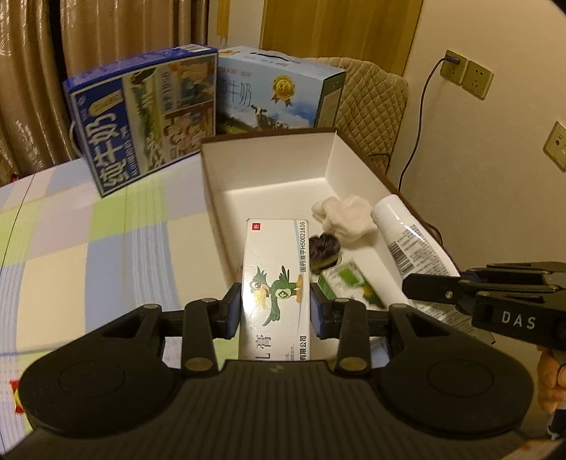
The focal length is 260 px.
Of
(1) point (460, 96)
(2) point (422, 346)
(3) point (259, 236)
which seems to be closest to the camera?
(2) point (422, 346)

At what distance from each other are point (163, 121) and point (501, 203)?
0.84 metres

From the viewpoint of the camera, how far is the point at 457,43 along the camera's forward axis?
484 mm

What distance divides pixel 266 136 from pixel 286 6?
1.203ft

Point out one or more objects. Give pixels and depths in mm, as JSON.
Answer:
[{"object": "open white box", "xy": [269, 166], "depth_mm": 461}, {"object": "small green packet", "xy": [347, 283], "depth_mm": 334}, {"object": "tube", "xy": [407, 237], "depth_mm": 172}, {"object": "checked cloth", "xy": [88, 255], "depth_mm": 344}, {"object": "white ointment carton", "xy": [274, 280], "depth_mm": 143}, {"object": "white cotton wad", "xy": [345, 214], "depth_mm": 385}]

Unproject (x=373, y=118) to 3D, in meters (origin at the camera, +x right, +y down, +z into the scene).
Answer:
(0.297, -0.329, 0.731)

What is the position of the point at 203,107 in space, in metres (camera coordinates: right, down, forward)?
(-0.145, -0.235, 0.475)

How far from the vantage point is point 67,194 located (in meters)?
0.42

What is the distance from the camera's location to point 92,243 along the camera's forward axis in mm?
358

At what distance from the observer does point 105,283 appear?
0.32 m

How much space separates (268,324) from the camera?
0.433 feet

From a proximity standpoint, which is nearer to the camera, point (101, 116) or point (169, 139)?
point (101, 116)

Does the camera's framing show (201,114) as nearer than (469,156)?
Yes

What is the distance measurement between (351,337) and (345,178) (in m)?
0.42

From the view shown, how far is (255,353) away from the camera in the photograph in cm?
12.5

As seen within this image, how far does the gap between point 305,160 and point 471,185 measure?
532 millimetres

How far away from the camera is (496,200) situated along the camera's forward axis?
1.788 ft

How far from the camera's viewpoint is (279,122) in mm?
487
